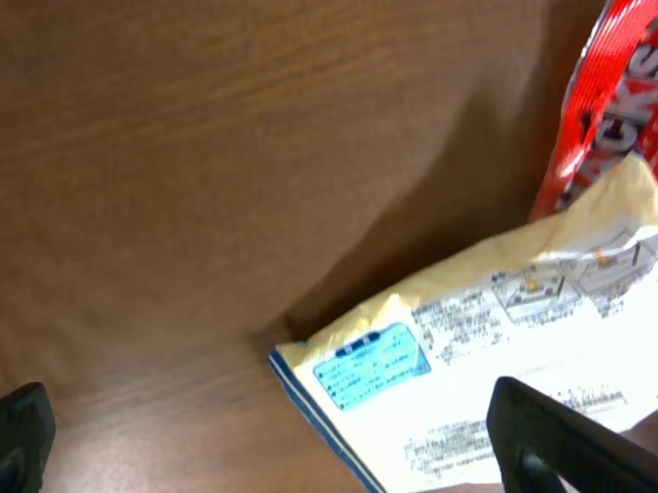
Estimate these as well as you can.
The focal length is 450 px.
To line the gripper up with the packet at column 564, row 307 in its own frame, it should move 13.8 centimeters right and 4.5 centimeters down.
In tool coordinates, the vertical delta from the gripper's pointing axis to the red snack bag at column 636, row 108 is 3.8 centimeters up.
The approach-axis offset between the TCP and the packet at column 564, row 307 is 10.5 centimeters.
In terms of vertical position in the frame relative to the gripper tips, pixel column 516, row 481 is further down.
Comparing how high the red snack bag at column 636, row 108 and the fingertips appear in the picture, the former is higher.
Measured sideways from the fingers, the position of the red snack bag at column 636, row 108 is 17.8 centimeters right.
